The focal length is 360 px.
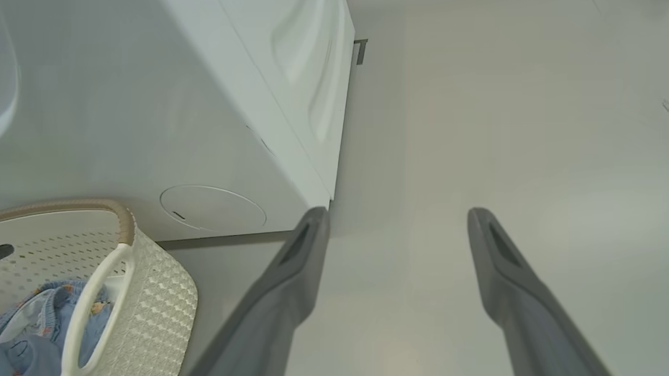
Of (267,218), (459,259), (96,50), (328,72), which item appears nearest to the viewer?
(96,50)

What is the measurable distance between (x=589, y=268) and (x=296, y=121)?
0.33m

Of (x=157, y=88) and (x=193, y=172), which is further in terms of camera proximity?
(x=193, y=172)

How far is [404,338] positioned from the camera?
1.080 feet

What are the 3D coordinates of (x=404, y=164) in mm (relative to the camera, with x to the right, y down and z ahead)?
(93, -32, 477)

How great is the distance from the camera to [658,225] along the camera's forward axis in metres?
0.32

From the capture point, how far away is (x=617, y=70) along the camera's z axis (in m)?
0.47

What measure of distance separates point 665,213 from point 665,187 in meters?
0.04

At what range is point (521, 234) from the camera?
361mm

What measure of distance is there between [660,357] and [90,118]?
0.51 meters

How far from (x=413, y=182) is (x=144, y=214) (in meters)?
0.31

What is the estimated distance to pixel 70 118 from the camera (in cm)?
30.1

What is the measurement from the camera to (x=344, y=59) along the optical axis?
0.61 m

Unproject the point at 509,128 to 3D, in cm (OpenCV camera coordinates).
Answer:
(23.6, -8.2, 46.2)

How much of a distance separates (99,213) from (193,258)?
0.13m

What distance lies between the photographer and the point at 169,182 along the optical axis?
35.9 cm

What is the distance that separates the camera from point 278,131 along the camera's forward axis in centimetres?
32.4

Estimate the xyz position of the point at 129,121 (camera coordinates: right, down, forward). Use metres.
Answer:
(-0.157, -0.051, 0.296)

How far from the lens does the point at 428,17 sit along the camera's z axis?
0.70 meters

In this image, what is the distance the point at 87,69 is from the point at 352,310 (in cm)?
29.6

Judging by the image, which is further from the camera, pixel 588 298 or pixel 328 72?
pixel 328 72

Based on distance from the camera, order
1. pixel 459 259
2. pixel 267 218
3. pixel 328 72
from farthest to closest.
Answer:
pixel 328 72, pixel 267 218, pixel 459 259

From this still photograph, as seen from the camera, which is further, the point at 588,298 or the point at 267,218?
the point at 267,218
